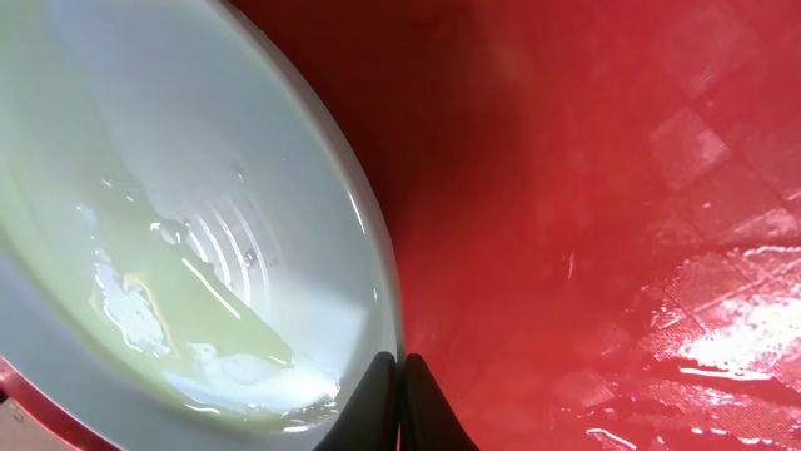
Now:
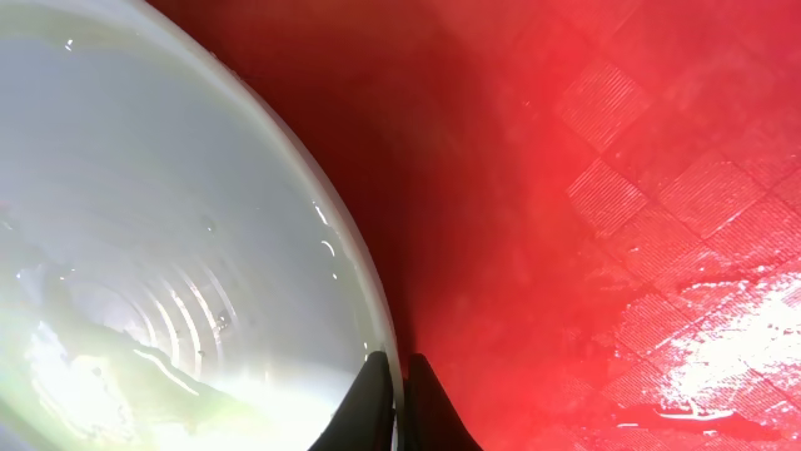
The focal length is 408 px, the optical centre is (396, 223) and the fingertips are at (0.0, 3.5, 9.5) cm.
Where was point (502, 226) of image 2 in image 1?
[570, 168]
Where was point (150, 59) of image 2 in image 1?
out of view
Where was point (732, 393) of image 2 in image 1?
[775, 359]
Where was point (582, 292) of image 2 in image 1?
[641, 243]
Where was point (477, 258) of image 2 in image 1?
[538, 199]
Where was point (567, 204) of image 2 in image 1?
[644, 152]
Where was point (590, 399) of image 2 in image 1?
[626, 347]
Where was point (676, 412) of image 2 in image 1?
[712, 370]
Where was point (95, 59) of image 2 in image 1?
out of view
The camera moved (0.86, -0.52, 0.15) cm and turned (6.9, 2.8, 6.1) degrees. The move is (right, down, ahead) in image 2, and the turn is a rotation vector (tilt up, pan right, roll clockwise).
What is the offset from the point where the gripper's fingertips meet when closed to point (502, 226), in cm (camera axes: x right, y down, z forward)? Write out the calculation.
Match in image 1: (570, 168)
Lens distortion: small
With the camera's turn undone = (570, 168) rotated by (-6.9, -2.8, -6.1) degrees = (541, 201)
Disparity in x = 541 - 502 = 39 px
Pixels from centre = 541 - 396 = 145 px
Depth = (focal length * move right - pixels from centre * move ahead) / disparity = (408 * 0.86 - 145 * 0.15) / 39 = (350.88 - 21.75) / 39 = 329.13 / 39 = 8.4 cm
Right of the camera = (x - centre x) * depth / focal length = (502 - 396) * 8.4 / 408 = 2.2 cm
Down from the camera = (y - centre y) * depth / focal length = (226 - 223) * 8.4 / 408 = 0.1 cm
Offset = (right, down, depth) - fingertips = (2.2, 0.1, 8.4) - (0.0, 3.5, 9.5) = (2.2, -3.4, -1.1) cm
Is that point where the fingertips would close? no
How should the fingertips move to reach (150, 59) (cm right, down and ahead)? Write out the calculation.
Match in image 1: out of view, so can't triangulate
Depth: about 9.0 cm
Right of the camera = (x - centre x) * depth / focal length = (150 - 396) * 9.0 / 408 = -5.4 cm
Down from the camera = (y - centre y) * depth / focal length = (59 - 223) * 9.0 / 408 = -3.6 cm
Offset = (right, down, depth) - fingertips = (-5.4, -3.6, 9.0) - (0.0, 3.5, 9.5) = (-5.4, -7.1, -0.5) cm
Is that point where the fingertips would close? no
